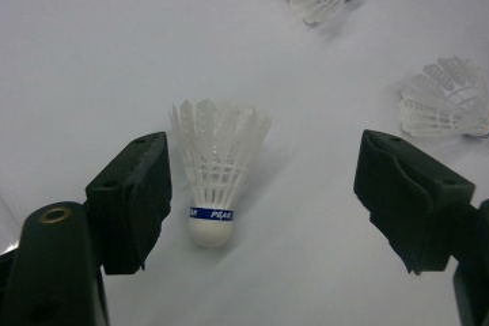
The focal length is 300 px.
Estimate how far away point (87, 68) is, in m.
0.220
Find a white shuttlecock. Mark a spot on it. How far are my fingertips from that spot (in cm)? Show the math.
Where the fingertips would meet: pixel (256, 150), depth ≈ 10.8 cm
White shuttlecock: pixel (446, 107), depth ≈ 23.3 cm
Ahead = object depth − fingertip depth = 23.3 − 10.8 = 12.5 cm
Right of the fingertips ≈ 15.7 cm
Down from the fingertips ≈ -3.9 cm
Distance = √(ahead² + right² + down²) = √(12.5² + 15.7² + (-3.9)²) = 20.4 cm
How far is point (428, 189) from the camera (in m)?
0.074
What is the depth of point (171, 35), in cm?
24.6
